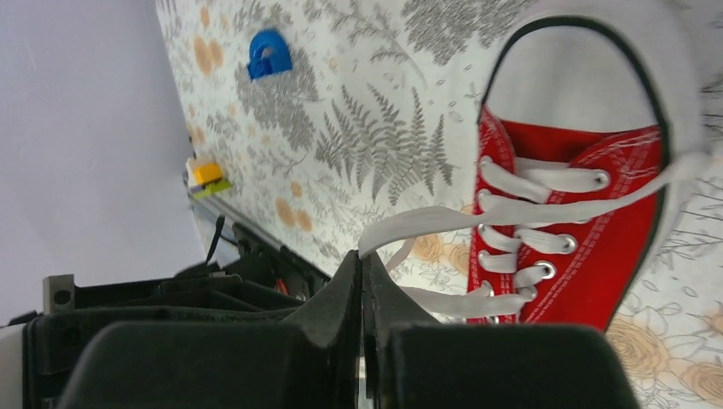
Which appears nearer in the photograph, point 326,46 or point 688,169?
point 688,169

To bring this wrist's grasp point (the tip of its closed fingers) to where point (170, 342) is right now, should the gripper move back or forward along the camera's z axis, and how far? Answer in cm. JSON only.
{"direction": "back", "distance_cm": 11.7}

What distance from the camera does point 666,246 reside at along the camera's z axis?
17.8 cm

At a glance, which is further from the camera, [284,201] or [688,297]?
[284,201]

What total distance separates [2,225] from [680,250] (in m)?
0.781

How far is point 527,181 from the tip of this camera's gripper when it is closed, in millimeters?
82

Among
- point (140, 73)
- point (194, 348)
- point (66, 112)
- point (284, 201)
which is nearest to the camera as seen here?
point (194, 348)

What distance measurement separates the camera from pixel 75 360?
14.6cm

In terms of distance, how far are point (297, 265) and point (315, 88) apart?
241mm

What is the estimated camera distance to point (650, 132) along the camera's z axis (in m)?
0.135

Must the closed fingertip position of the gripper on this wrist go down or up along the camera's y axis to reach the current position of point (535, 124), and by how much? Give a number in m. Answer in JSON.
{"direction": "up", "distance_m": 0.054}

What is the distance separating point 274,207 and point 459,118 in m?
0.304

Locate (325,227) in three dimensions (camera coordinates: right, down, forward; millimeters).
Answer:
(-43, 21, 403)

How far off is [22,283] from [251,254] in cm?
39.4

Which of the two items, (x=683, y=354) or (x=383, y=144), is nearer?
(x=683, y=354)

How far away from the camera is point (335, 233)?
0.392 meters

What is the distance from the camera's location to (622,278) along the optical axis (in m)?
0.168

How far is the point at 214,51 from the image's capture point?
43.0cm

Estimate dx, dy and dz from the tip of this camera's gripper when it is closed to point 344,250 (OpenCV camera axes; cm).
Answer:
(-2.2, 2.7, 24.4)

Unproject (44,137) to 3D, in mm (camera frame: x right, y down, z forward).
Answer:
(-474, -105, 539)

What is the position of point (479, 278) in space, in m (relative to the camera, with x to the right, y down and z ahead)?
(0.060, 0.037, 0.194)

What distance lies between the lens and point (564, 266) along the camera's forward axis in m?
0.169

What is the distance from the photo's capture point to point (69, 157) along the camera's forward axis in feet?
1.867

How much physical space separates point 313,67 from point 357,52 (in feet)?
0.190

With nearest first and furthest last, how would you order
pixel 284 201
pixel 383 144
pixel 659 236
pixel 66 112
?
pixel 659 236 < pixel 383 144 < pixel 284 201 < pixel 66 112

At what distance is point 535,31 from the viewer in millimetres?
141

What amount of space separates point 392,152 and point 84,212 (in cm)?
59.3
